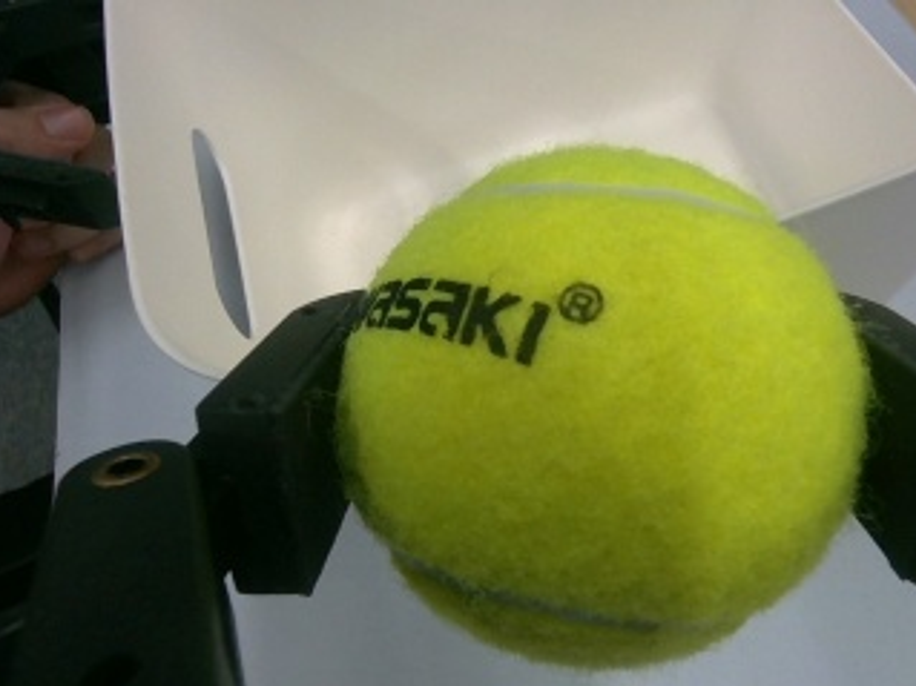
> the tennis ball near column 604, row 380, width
6.4 cm
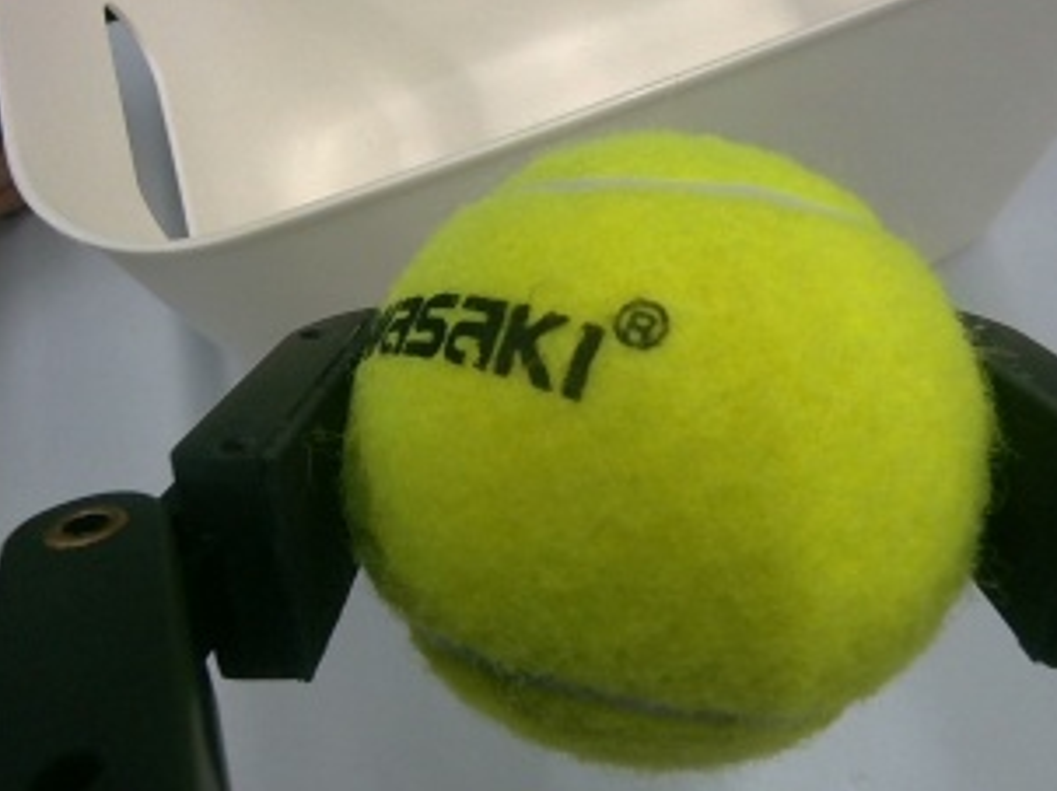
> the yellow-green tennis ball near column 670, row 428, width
6.5 cm
